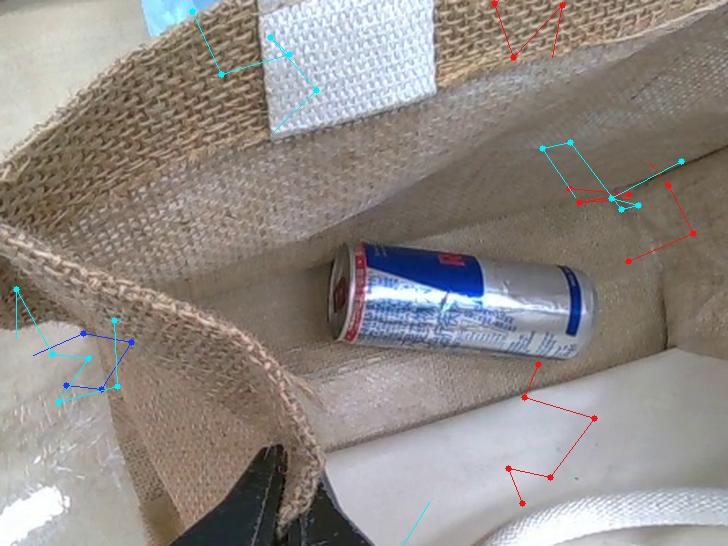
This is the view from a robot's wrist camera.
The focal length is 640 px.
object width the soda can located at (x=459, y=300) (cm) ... 4.8
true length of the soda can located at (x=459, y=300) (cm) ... 13.7
